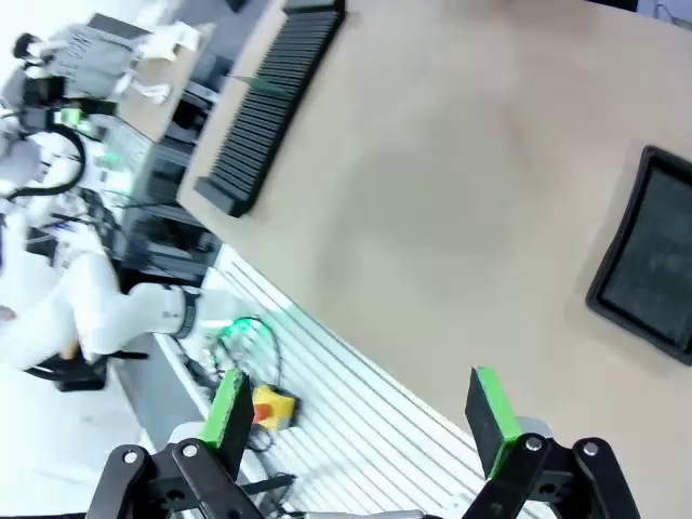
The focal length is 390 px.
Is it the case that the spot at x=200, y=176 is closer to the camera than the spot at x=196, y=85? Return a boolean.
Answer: true
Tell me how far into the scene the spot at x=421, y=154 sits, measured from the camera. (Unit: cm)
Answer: The spot at x=421, y=154 lies at roughly 51.2 cm from the camera.
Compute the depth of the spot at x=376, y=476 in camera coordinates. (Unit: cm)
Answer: The z-distance from the camera to the spot at x=376, y=476 is 64.0 cm.
